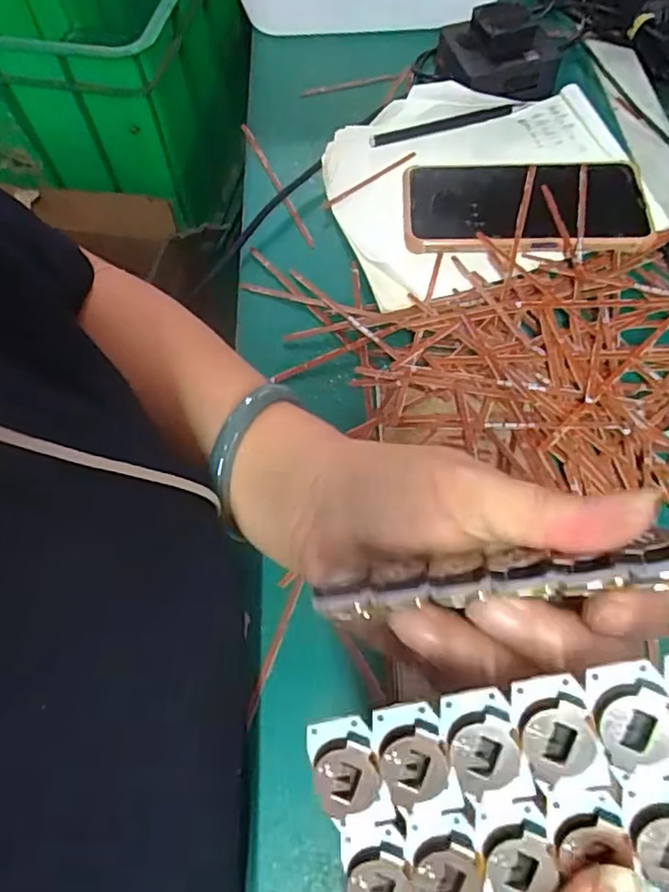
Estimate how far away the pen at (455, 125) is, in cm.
46.9
